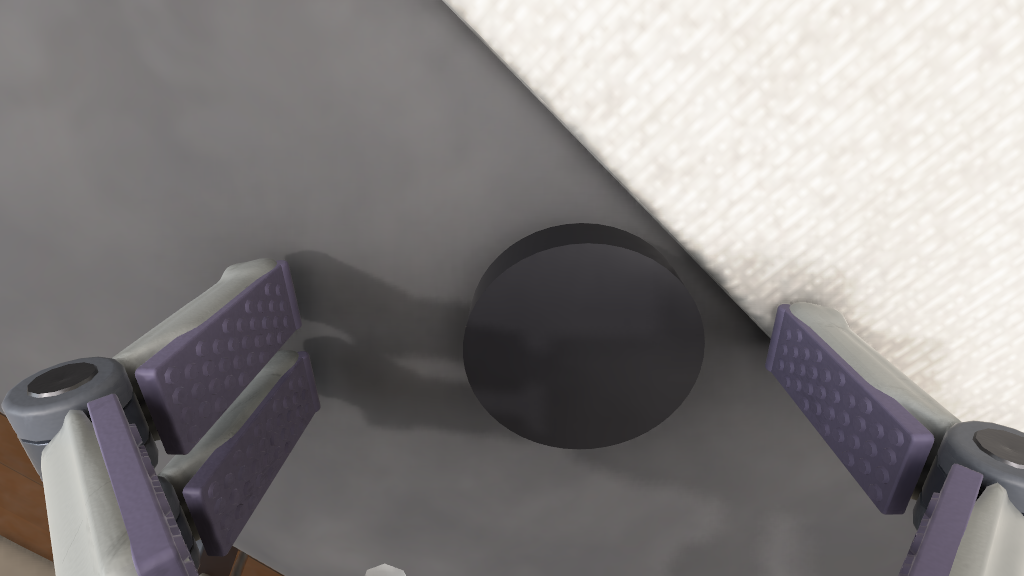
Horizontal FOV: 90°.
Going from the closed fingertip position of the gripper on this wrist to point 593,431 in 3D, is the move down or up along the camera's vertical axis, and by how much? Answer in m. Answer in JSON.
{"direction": "down", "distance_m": 0.026}

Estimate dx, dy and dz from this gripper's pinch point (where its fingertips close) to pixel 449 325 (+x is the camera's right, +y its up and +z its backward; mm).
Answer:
(-23, 2, -12)

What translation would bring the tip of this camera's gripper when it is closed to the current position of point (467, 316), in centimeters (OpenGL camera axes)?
(-1.8, 0.5, -1.0)

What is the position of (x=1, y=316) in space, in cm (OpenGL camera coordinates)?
(-14.6, -0.8, -14.7)

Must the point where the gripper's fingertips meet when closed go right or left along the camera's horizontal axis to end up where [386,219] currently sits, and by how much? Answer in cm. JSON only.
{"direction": "left", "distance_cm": 3.8}

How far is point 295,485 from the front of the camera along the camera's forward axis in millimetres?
171

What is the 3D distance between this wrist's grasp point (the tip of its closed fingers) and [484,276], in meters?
0.020

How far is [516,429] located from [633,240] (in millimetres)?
59

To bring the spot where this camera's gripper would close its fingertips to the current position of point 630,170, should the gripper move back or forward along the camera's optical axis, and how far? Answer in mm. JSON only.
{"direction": "back", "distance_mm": 18}

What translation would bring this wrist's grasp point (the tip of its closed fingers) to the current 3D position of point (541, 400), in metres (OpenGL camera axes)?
(0.002, -0.017, -0.003)

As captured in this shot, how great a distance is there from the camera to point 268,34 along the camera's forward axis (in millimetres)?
114

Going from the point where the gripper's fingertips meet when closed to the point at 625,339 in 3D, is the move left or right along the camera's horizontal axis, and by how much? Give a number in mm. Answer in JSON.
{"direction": "right", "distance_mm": 22}

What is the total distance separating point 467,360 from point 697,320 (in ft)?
0.188

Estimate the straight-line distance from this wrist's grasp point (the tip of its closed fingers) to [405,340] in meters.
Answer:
0.039

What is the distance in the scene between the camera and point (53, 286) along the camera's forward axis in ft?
0.468

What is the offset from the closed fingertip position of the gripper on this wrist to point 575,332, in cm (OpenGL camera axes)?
(1.0, 0.2, 0.6)

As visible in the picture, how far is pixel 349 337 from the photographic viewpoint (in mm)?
146

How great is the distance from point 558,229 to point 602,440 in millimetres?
59

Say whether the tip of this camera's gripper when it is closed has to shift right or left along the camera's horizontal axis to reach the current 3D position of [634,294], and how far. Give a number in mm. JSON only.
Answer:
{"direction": "right", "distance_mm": 23}

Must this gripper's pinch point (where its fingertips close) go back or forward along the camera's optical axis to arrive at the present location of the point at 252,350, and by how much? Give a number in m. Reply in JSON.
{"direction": "back", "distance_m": 0.022}
